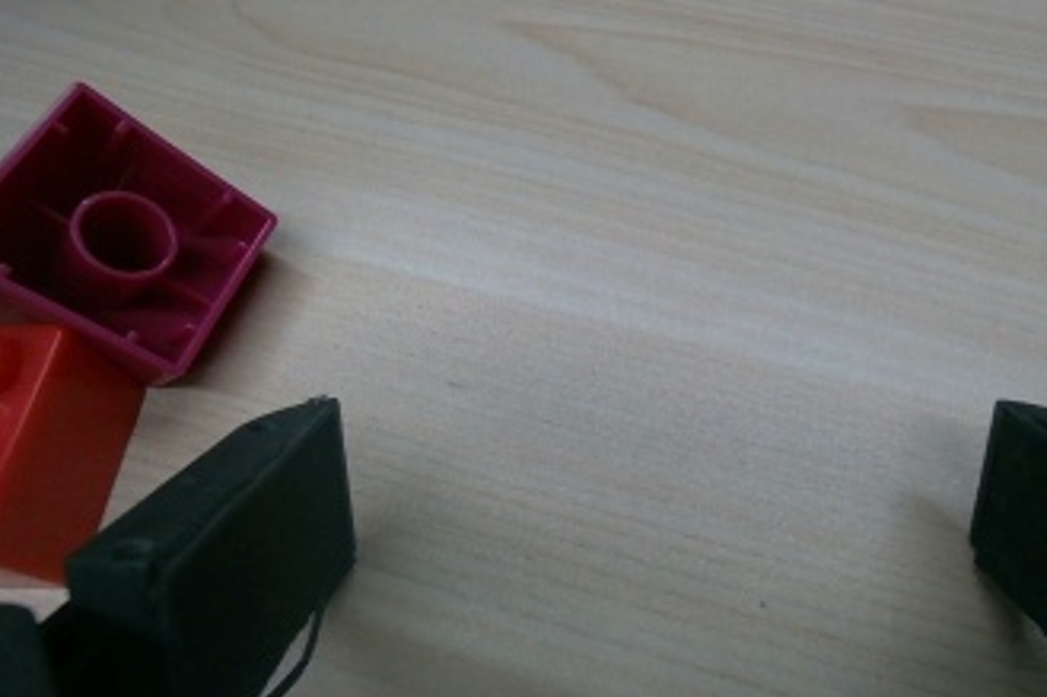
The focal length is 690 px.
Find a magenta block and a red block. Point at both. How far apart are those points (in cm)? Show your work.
Magenta block: pixel (103, 240), depth ≈ 10.4 cm
Red block: pixel (33, 405), depth ≈ 8.8 cm
Offset across the image ≈ 2.5 cm
Depth offset = 10.4 - 8.8 = 1.6 cm
Straight-line distance = sqrt(offset across the image^2 + depth offset^2) = sqrt(2.5^2 + 1.6^2) = 3.0 cm
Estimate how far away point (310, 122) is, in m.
0.141
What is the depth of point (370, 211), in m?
0.129
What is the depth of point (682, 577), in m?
0.098
